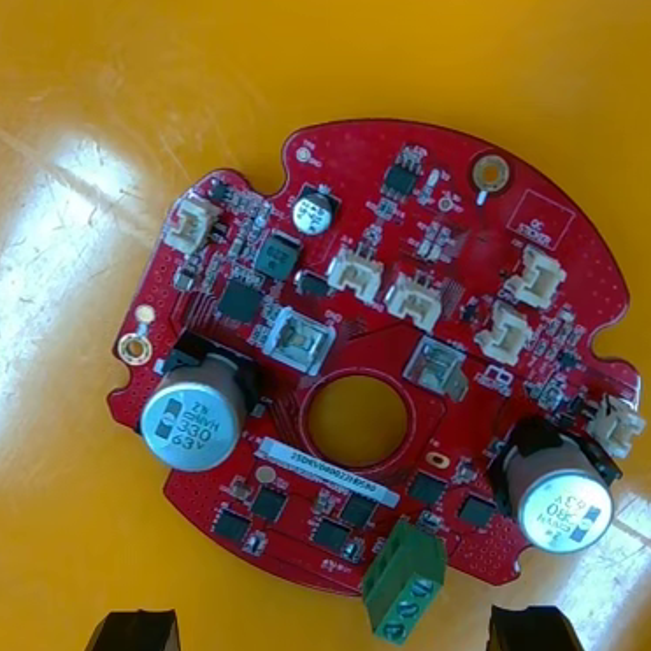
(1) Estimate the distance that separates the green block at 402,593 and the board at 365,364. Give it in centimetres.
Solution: 4.0 centimetres.
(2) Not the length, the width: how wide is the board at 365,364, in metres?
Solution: 0.084 metres.
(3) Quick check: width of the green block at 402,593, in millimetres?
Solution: 21 millimetres.
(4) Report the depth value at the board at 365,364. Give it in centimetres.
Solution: 12.3 centimetres.
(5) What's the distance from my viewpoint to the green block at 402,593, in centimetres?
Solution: 12.0 centimetres.
